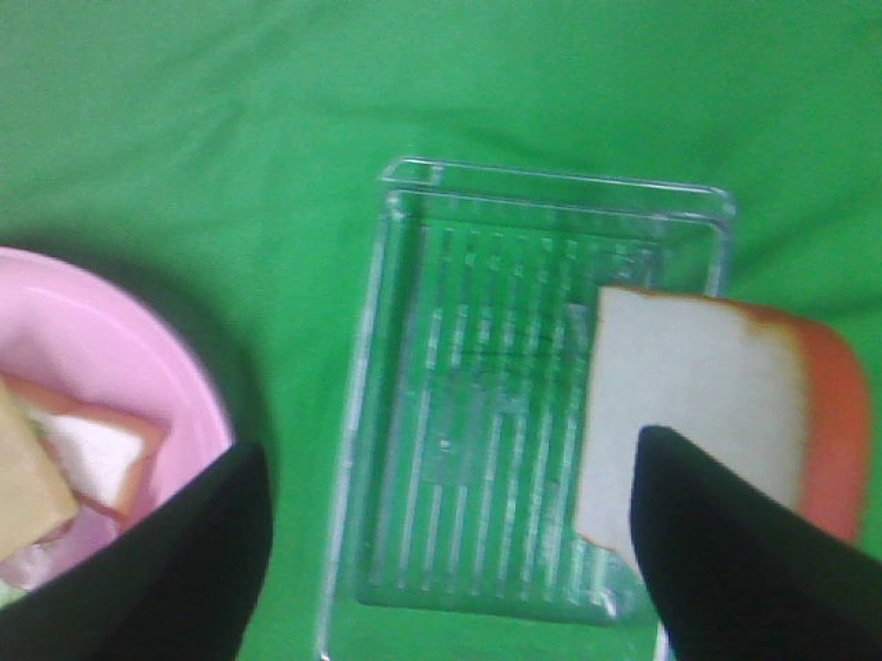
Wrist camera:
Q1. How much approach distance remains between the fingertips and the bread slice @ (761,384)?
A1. around 6.7 centimetres

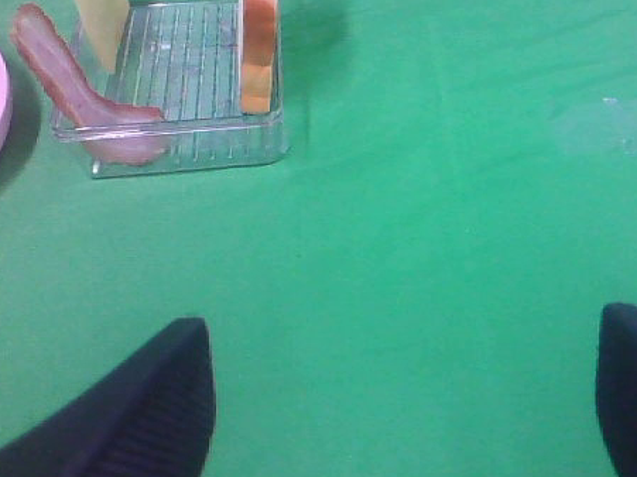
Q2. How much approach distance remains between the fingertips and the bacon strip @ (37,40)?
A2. around 30.5 centimetres

